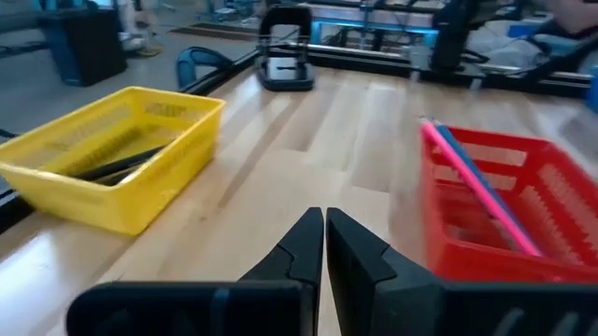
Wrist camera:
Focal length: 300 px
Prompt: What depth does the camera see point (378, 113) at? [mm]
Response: Approximately 428 millimetres.

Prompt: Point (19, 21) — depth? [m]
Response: Approximately 2.673 metres.

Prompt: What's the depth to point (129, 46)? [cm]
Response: Approximately 346.3 centimetres.

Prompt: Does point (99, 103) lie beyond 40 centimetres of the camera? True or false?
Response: False.

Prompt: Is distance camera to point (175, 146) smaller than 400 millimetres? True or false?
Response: True.

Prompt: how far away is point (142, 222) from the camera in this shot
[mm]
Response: Approximately 223 millimetres.

